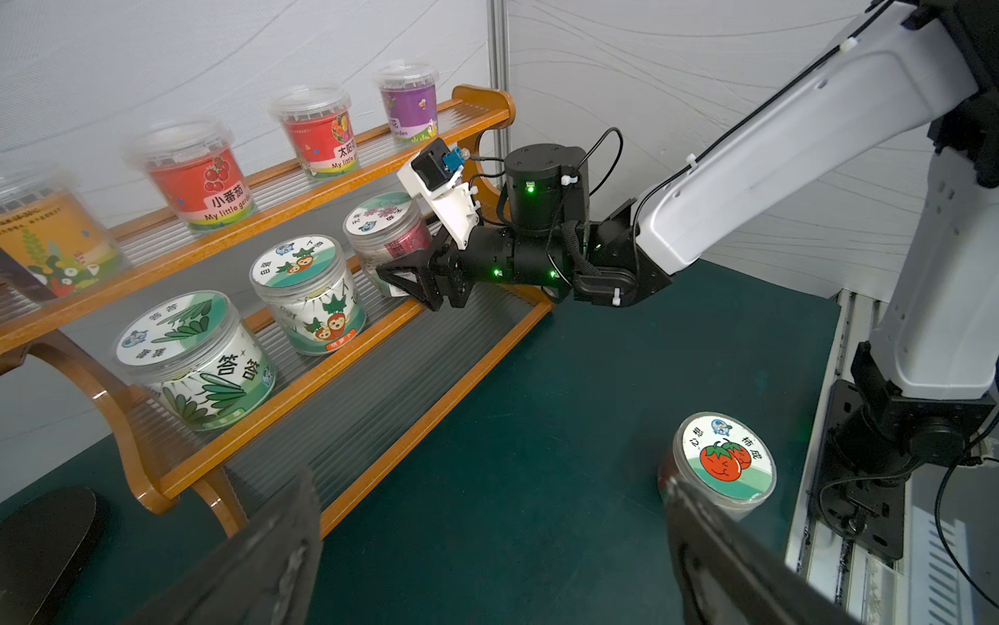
how much distance between gripper fingers and the tomato-lid jar seen at x=721, y=460 ~32.8cm
Could you estimate how far the seed container seen at x=387, y=227 is from the fingertips of the gripper? ~29.8cm
